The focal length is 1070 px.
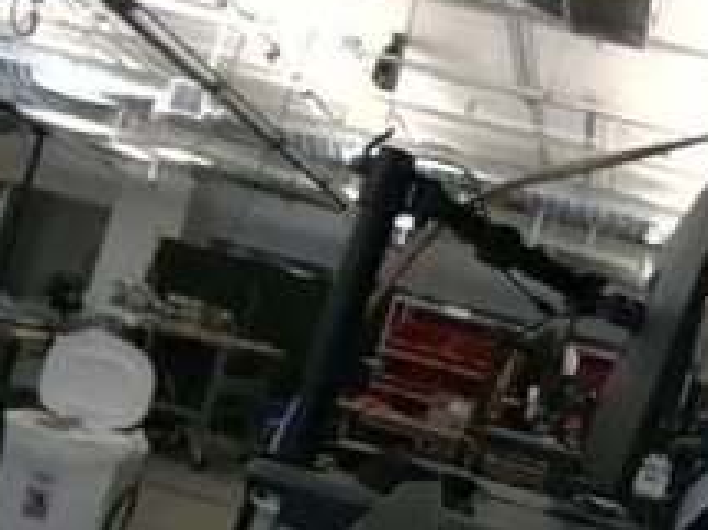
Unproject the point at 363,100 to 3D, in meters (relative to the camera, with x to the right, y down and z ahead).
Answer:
(0.065, -0.792, 5.293)

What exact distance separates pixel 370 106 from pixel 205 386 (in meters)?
1.56

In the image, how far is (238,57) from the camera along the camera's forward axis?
5.26 metres

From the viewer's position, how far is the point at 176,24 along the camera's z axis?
204.24 inches

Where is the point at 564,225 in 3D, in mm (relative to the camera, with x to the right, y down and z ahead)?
(1006, -187, 5010)

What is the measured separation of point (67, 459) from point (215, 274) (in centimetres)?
212.2

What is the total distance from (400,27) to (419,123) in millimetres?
556

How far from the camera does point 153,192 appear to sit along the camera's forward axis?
18.392 feet

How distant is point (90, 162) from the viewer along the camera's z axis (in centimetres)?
562.0

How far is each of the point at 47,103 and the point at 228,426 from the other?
1.82 metres

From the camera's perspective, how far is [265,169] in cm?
553.2

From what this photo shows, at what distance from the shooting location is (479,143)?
5.34m

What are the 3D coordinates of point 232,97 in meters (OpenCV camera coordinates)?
(-0.562, -0.796, 5.311)

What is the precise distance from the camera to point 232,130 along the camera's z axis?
546.8 cm

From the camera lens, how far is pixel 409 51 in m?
5.05

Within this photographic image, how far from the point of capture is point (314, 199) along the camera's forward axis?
5.52 m
